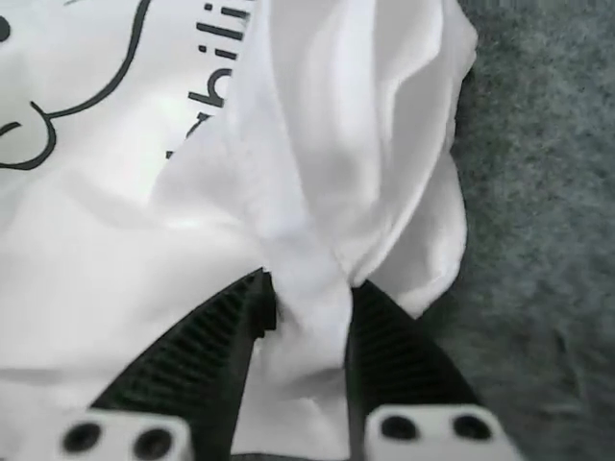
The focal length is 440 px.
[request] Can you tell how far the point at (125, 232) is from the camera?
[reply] 15.0 cm
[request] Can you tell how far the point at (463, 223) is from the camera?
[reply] 13.1 cm
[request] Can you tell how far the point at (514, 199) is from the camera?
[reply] 13.6 cm
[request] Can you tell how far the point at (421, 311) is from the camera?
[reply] 12.9 cm
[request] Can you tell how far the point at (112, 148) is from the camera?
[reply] 15.1 cm
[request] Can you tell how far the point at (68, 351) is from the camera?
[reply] 15.1 cm
